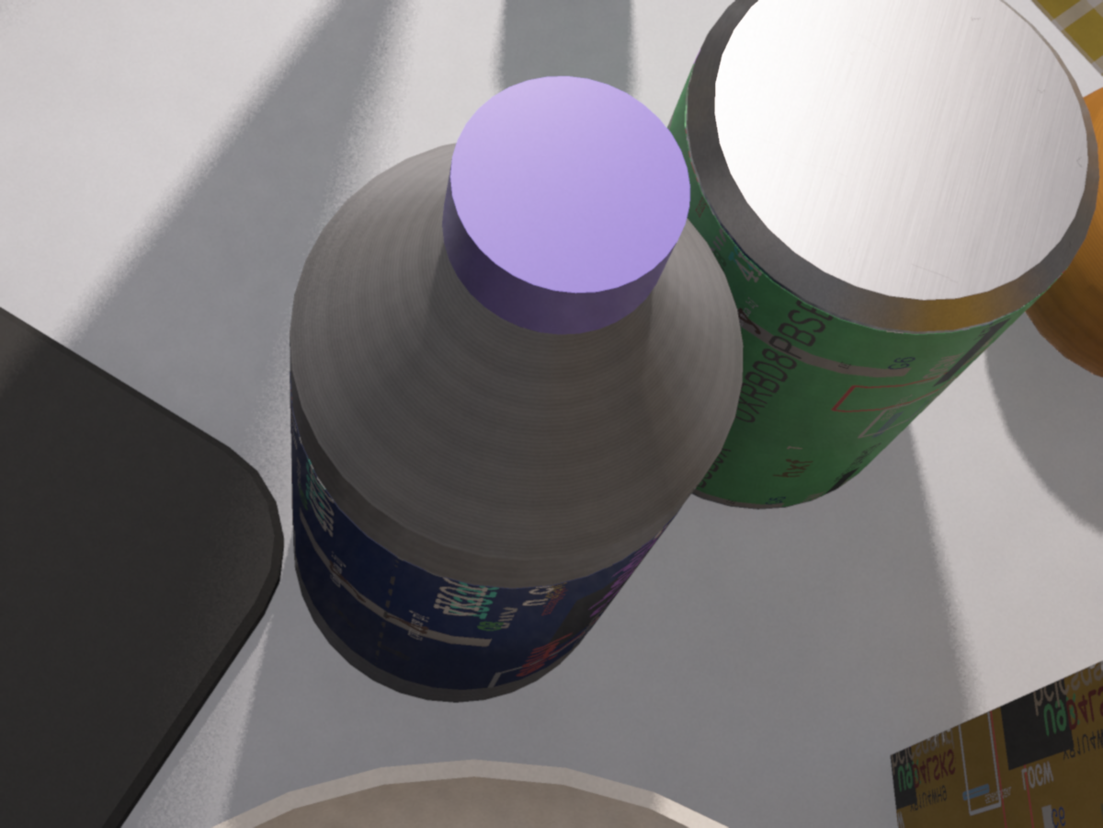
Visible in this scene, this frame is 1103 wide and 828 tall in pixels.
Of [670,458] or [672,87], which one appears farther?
[672,87]

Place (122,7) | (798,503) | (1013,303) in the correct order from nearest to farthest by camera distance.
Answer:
(1013,303) → (798,503) → (122,7)

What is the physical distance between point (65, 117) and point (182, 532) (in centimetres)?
10.7

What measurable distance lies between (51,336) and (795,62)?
6.95 inches

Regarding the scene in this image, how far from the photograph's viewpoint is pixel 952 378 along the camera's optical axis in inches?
12.21

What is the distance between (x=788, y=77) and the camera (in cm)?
28.0

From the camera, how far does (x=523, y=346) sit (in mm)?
216

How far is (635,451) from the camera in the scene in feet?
0.763

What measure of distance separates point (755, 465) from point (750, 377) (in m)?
0.040

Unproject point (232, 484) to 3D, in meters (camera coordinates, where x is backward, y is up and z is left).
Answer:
(-0.345, -0.015, 0.067)

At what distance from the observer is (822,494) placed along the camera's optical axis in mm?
366

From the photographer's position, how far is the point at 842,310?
27.0 centimetres

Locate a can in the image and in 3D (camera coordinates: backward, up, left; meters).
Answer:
(872, 214), at (-0.273, 0.033, -0.053)

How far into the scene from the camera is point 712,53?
281 mm

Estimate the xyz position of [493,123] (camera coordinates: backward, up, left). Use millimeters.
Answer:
(-204, 36, 7)

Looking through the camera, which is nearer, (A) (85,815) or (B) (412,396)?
(B) (412,396)

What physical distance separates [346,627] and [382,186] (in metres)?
0.104

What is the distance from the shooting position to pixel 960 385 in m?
0.388
